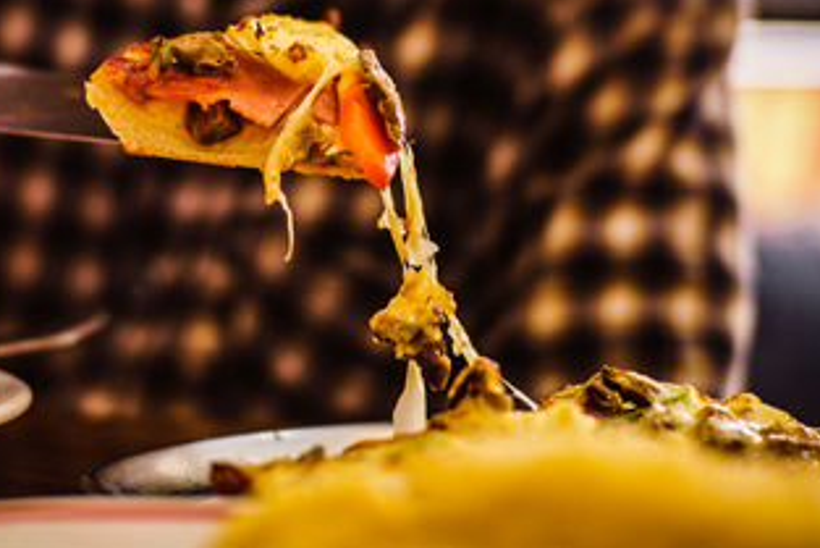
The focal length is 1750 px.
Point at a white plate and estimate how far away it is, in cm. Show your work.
Pixel: (223, 449)
Edge pixels: (93, 483), (389, 423)
Size in the image = sqrt((389 - 93)^2 + (483 - 423)^2) = 302 px
Physical size: about 10.0 cm
Depth = focal length * physical size / size in the image = 1750 * 10.0 / 302 = 57.9 cm
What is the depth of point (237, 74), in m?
0.621
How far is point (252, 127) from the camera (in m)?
0.631
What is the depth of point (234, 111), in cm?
62.9
